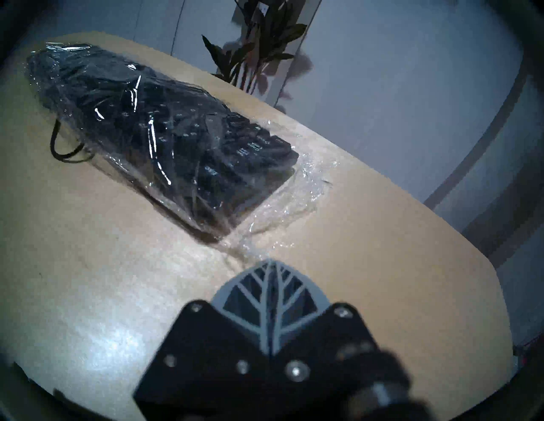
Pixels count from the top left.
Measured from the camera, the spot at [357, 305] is 0.12 meters away.
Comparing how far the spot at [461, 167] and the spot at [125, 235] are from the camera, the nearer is the spot at [125, 235].
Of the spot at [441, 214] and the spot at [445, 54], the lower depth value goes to the spot at [445, 54].
